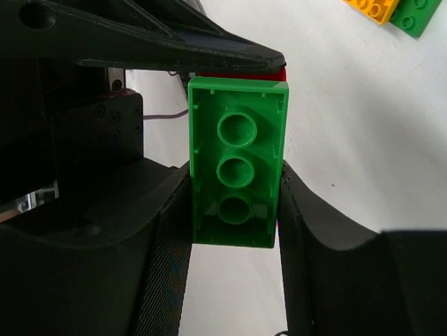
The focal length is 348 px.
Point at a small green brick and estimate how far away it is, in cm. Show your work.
Position in the image: (414, 9)
Opposite edges: (399, 2), (430, 18)
Apparent span = √((430 - 399)² + (18 - 2)²) = 35 px
Actual span ≈ 2.6 cm
Distance = focal length × actual span / apparent span = 348 × 2.6 / 35 = 25.9 cm
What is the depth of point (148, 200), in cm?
9.7
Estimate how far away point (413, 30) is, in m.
0.254
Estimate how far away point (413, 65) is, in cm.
26.5
